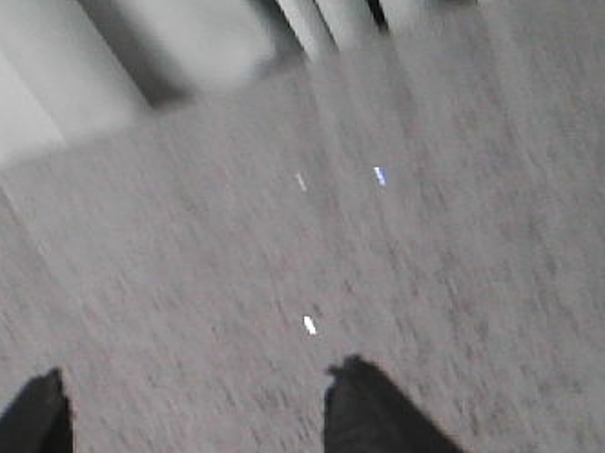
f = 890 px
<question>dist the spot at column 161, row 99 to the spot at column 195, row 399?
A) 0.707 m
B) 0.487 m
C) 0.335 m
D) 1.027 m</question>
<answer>C</answer>
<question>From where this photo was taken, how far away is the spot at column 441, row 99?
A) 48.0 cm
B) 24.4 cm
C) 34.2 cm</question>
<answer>A</answer>
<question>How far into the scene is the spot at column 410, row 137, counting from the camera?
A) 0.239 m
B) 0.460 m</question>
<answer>B</answer>
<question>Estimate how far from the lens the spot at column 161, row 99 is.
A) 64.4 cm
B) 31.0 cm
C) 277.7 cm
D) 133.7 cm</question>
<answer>A</answer>
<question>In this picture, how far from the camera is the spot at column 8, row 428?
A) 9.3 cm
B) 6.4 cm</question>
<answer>A</answer>
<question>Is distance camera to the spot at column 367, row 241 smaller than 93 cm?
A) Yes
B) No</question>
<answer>A</answer>
